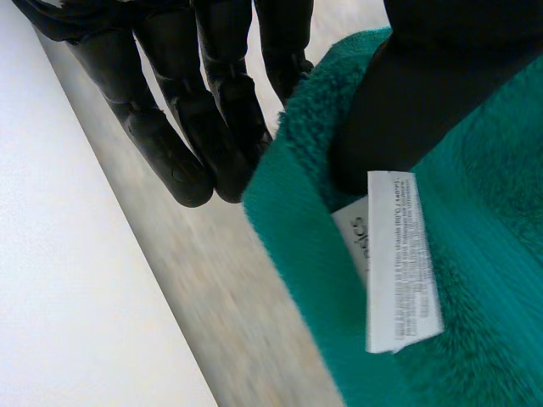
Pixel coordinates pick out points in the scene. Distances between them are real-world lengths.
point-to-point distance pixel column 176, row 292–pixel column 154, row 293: 0.049 metres
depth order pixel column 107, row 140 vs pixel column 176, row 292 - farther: Pixel column 107, row 140
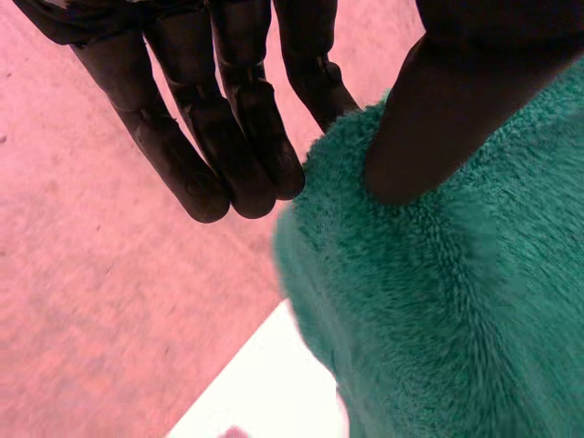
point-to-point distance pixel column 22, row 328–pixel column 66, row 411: 0.143 metres
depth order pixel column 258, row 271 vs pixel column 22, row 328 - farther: Pixel column 258, row 271
